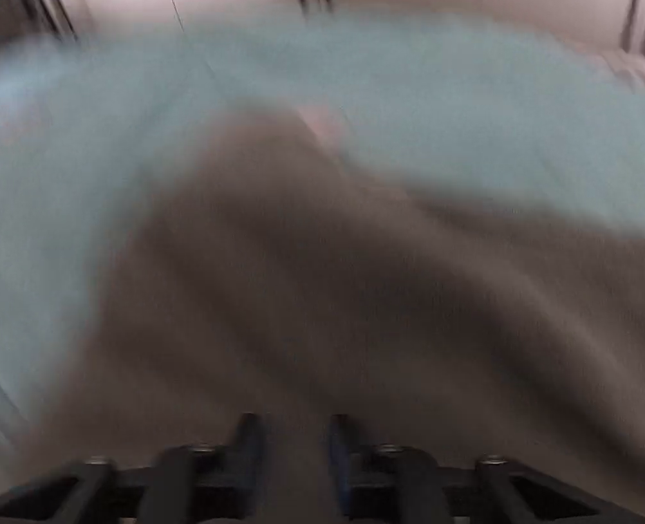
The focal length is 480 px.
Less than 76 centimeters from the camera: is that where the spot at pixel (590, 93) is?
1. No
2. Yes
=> 2
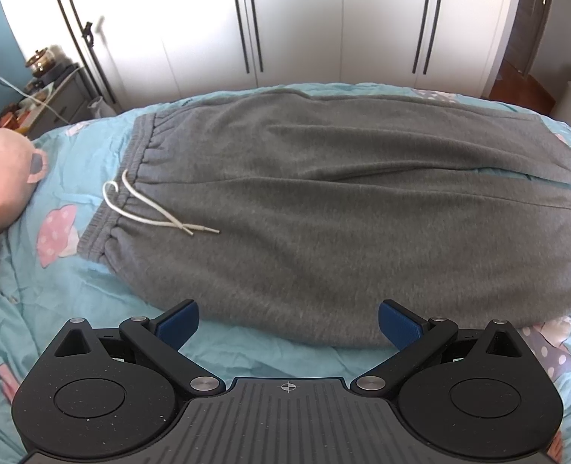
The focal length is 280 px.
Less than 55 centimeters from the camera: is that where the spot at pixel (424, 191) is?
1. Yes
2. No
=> 1
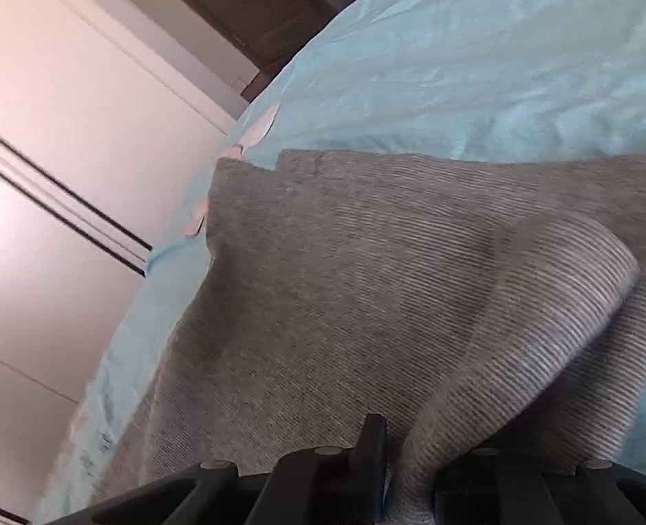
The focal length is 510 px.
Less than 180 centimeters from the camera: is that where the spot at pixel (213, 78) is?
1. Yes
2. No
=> 1
